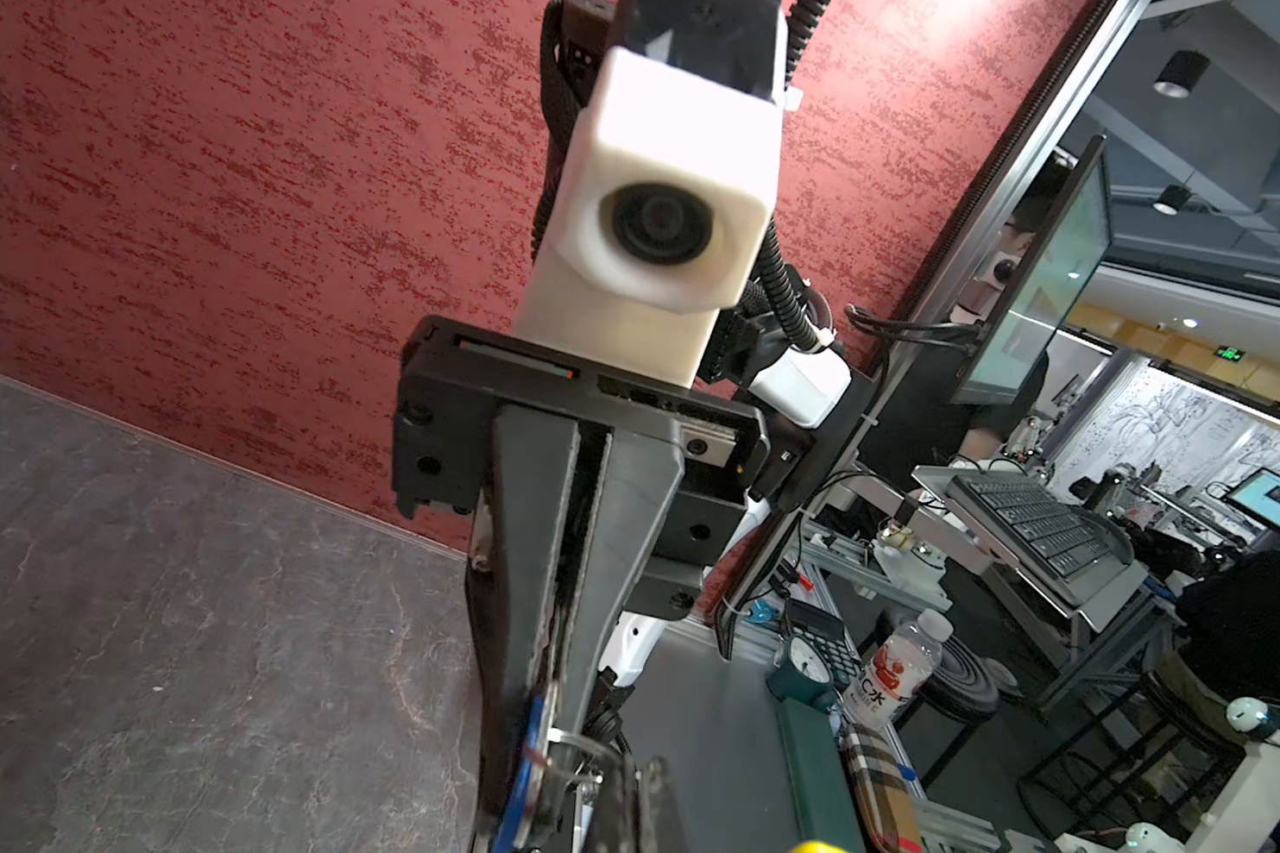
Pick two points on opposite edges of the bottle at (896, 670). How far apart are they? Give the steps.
Physical size ≈ 17.4 cm
Opposite edges: (858, 720), (941, 614)
Apparent size = √((941 − 858)² + (720 − 614)²) = 135 px
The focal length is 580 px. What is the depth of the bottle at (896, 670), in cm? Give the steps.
Depth = focal length × physical size ÷ apparent size = 580 × 17.4 ÷ 135 = 74.8 cm
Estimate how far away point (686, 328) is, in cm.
14.3
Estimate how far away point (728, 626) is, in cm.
85.8
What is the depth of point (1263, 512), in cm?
263.7
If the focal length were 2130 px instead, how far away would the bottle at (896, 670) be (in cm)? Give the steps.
Depth = focal length × physical size ÷ apparent size = 2130 × 17.4 ÷ 135 = 274.5 cm
